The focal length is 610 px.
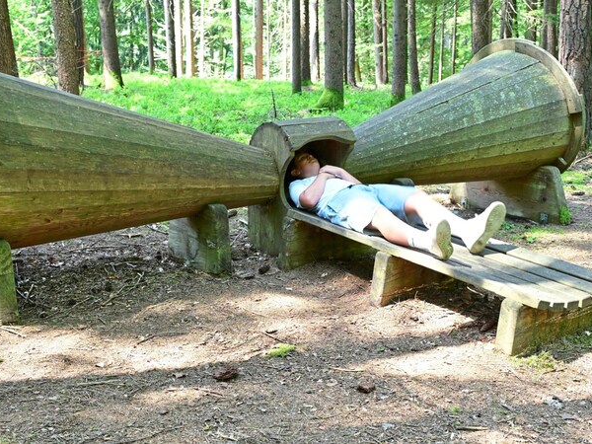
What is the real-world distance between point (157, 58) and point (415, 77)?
3163cm

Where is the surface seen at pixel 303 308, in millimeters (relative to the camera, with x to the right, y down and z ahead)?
(54, 646, 4568)

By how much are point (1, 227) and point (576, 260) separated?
4843 millimetres

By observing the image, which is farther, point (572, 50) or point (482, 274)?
point (572, 50)

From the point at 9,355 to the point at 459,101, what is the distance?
194 inches

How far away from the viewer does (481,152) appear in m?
6.48

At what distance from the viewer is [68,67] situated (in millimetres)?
8718

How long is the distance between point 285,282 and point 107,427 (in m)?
2.44

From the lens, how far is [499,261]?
4253 millimetres

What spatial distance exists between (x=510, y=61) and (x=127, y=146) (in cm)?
469

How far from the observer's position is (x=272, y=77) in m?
49.0

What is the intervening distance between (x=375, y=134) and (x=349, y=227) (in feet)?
5.21

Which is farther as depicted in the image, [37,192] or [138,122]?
[138,122]

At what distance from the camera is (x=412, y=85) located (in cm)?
1820

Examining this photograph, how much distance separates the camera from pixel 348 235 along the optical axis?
15.7 feet

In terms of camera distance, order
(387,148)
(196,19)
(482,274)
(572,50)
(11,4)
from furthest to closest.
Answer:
(196,19)
(11,4)
(572,50)
(387,148)
(482,274)

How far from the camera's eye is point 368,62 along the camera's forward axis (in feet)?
126

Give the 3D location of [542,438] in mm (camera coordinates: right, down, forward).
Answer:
(1163, 1026, 2951)

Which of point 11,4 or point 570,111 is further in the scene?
point 11,4

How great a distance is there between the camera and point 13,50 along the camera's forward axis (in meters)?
7.37

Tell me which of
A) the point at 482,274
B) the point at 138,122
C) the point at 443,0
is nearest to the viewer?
the point at 482,274

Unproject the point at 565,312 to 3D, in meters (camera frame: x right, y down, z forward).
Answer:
(1.69, 0.57, 3.93)

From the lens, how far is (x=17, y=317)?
410 centimetres
